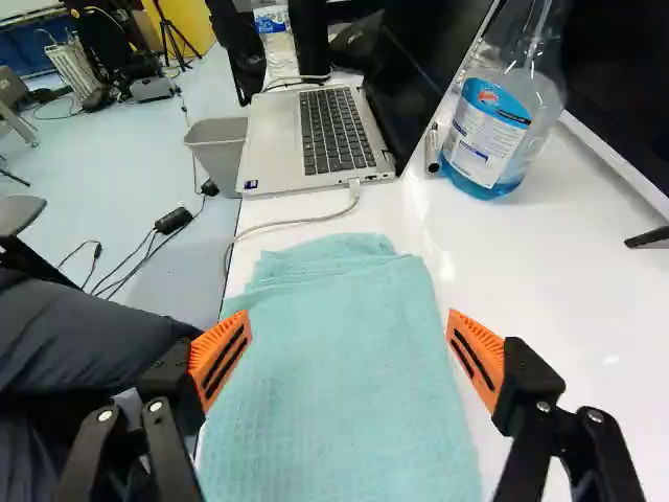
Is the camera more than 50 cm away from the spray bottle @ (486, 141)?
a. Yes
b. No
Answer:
b
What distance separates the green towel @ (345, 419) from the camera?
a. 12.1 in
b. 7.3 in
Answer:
b
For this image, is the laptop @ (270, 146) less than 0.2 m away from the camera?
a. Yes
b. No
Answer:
b
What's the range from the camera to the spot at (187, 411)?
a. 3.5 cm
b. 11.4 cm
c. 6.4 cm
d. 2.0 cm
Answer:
b
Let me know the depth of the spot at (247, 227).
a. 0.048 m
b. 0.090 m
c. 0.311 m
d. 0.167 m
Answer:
c
